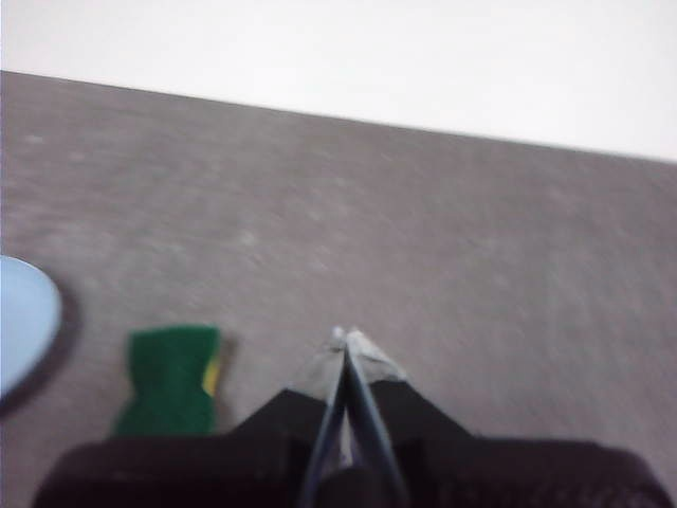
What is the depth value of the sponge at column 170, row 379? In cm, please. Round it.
About 35 centimeters
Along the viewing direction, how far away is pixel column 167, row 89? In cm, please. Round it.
About 80 centimeters
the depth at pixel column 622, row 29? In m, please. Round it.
About 0.65 meters
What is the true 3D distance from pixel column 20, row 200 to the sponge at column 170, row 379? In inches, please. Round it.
About 14 inches
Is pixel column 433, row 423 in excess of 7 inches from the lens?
No
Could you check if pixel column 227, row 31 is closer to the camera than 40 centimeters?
No
